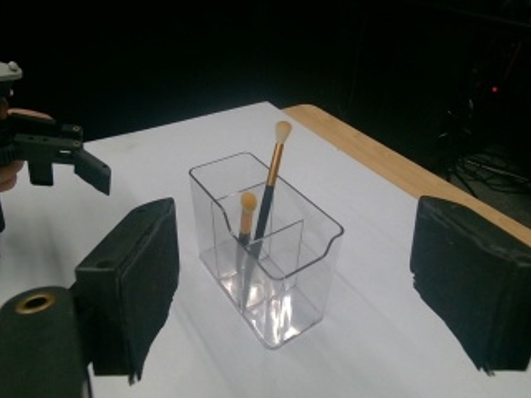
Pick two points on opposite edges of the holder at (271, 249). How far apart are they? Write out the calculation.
Real size: about 16.0 cm
Edges: (222, 160), (317, 321)
Apparent size = sqrt((317 - 222)^2 + (321 - 160)^2) = 187 px
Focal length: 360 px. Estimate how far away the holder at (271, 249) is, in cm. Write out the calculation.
Distance from the camera = focal length * real size / apparent size = 360 * 16.0 / 187 = 30.8 cm
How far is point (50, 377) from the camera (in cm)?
4.6
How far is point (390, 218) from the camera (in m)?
0.420
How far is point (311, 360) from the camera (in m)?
0.281
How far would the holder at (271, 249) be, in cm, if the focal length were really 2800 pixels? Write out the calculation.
Distance from the camera = focal length * real size / apparent size = 2800 * 16.0 / 187 = 239.6 cm
